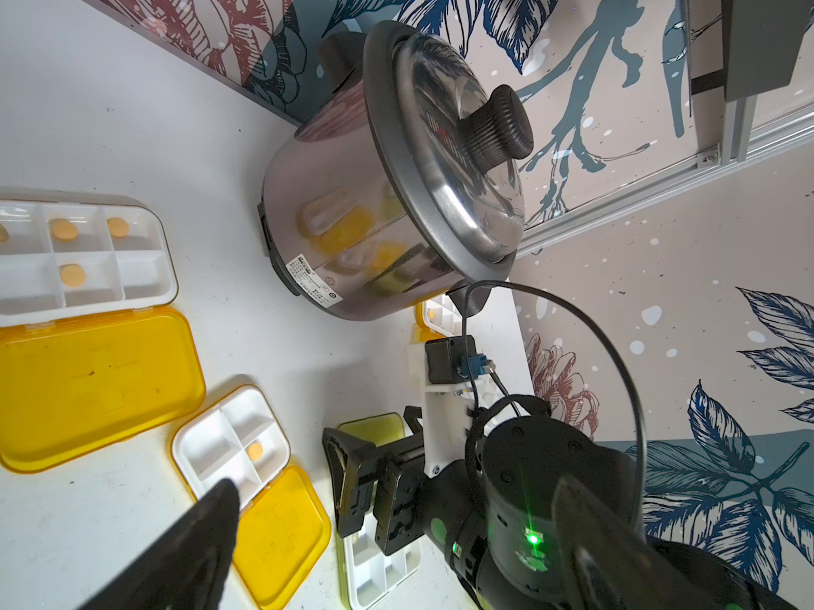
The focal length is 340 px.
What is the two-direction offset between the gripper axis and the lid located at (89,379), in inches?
left by 7.1 inches, down by 1.7 inches
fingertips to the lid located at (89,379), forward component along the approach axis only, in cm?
approx. 9.9 centimetres
